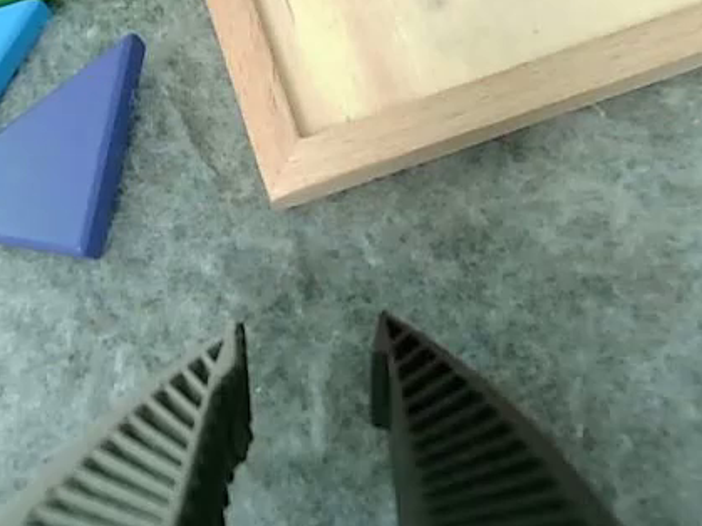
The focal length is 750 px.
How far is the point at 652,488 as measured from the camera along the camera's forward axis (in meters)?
0.134

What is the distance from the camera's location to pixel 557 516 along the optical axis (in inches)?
3.35

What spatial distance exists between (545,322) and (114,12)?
108mm

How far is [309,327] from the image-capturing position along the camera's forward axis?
144mm

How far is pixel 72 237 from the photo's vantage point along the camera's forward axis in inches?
5.70

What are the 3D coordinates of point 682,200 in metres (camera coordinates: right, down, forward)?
(0.060, -0.011, 0.139)

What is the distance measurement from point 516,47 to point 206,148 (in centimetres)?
6.3

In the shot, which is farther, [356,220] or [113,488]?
[356,220]

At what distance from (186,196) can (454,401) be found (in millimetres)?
72

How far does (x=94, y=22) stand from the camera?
6.19 inches

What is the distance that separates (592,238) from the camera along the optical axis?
0.459 feet

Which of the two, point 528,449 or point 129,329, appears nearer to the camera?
point 528,449

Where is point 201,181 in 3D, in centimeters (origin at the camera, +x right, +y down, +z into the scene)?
(-3.0, -1.6, 15.0)

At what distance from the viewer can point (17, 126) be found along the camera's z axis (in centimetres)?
15.0

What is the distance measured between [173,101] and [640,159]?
9.1 centimetres

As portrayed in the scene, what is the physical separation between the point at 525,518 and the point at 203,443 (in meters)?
0.041

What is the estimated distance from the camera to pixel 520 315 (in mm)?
140

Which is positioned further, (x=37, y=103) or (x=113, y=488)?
(x=37, y=103)

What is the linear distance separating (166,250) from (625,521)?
9.7 cm

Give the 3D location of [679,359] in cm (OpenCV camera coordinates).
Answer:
(5.7, 1.7, 13.6)

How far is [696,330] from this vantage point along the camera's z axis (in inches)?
5.35
